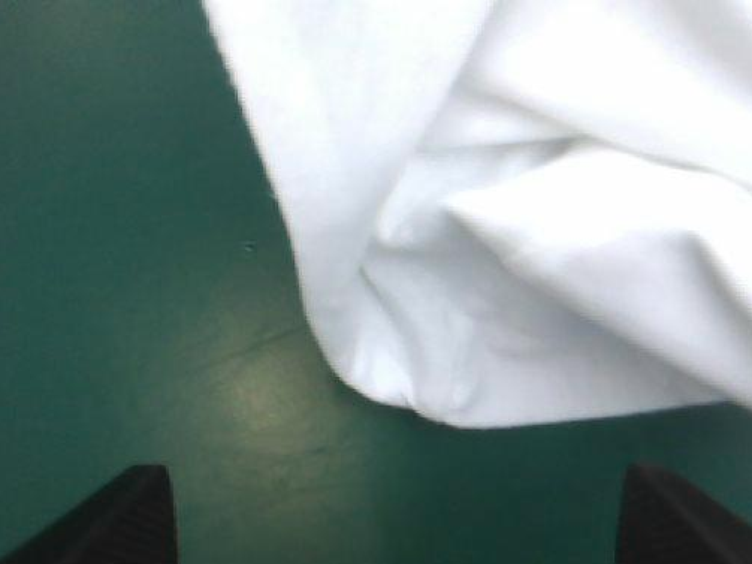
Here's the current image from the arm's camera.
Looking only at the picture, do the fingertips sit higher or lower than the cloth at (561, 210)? Lower.
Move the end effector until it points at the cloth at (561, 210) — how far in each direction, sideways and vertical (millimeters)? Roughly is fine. Right by 32 millimetres / up by 41 millimetres.
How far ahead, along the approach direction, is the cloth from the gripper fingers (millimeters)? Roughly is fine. 43 millimetres.
